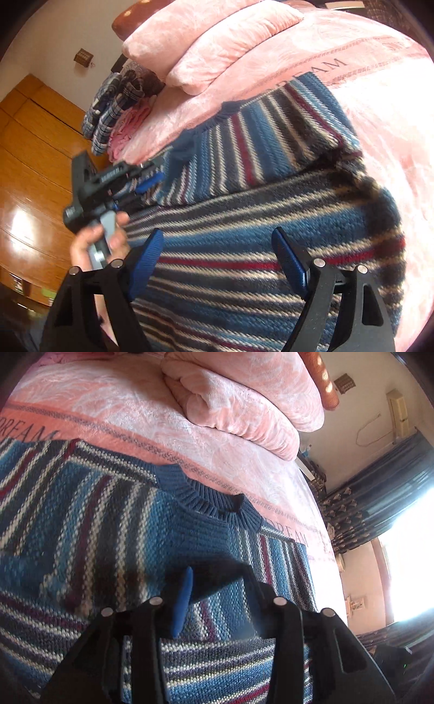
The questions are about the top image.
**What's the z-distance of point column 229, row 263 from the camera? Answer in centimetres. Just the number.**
17.2

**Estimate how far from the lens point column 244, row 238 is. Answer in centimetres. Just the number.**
17.7

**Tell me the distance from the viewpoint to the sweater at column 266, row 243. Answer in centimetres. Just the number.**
15.9

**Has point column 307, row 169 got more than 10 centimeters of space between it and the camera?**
yes

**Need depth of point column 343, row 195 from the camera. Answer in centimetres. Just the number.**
12.2

